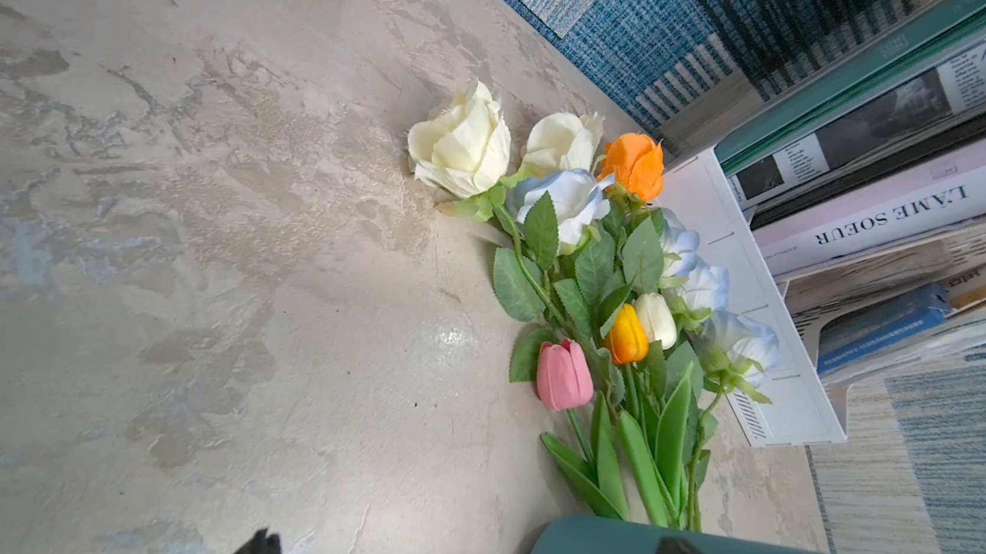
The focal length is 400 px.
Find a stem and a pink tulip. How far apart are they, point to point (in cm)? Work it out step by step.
Stem: at (575, 423), depth ≈ 27.1 cm
Pink tulip: at (563, 371), depth ≈ 25.8 cm
Offset in the image plane ≈ 3.6 cm
Depth offset = 27.1 - 25.8 = 1.3 cm
Straight-line distance = √(offset in the image plane² + depth offset²) = √(3.6² + 1.3²) = 3.8 cm
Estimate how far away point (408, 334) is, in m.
0.227
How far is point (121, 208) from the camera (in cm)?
16.1
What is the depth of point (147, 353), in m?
0.155
